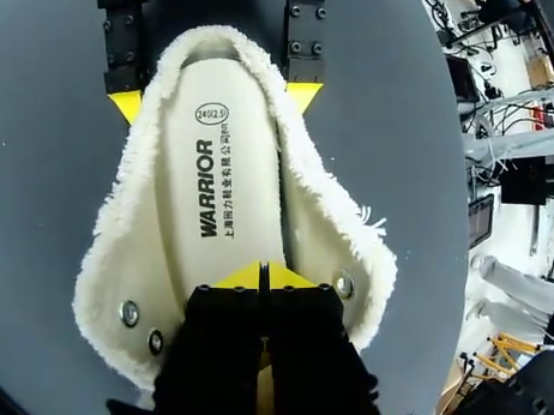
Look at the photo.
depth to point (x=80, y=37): 11 centimetres
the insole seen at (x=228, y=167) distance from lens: 12 centimetres
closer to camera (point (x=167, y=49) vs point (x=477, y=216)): point (x=167, y=49)
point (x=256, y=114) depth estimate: 12 centimetres
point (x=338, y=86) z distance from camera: 16 centimetres
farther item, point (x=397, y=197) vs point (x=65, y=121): point (x=397, y=197)
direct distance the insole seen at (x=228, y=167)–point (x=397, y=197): 13 centimetres
